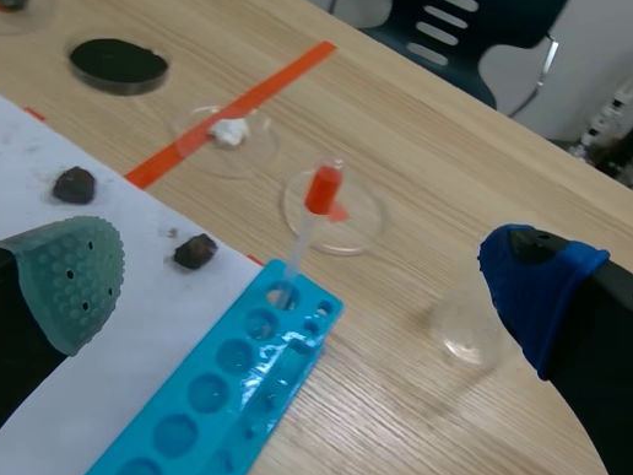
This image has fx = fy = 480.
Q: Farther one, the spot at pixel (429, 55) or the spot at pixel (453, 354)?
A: the spot at pixel (429, 55)
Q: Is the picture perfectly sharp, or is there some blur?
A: The picture is somewhat soft, with some blur in places.
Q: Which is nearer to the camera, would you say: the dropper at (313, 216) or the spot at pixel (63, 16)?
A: the dropper at (313, 216)
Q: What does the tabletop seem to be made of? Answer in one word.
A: Wood
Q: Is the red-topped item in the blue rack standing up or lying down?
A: It is standing roughly upright in one of the rack's holes.
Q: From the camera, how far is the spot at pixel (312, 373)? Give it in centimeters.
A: approx. 32.1 cm
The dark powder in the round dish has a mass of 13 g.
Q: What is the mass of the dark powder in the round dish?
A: 13 g
